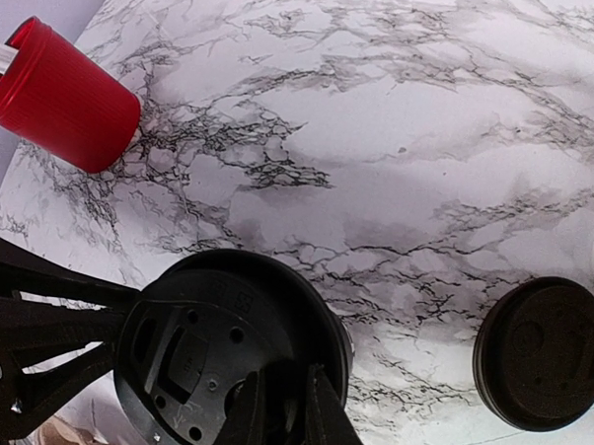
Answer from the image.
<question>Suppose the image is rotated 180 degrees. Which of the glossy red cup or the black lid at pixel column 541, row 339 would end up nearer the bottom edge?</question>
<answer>the glossy red cup</answer>
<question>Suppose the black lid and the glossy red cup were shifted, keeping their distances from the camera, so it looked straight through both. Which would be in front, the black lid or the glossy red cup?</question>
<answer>the black lid</answer>
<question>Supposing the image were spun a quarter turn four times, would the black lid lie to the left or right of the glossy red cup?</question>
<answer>right</answer>
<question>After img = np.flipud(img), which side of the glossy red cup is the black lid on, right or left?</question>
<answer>right</answer>
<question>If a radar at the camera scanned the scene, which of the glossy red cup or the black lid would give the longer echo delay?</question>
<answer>the glossy red cup</answer>
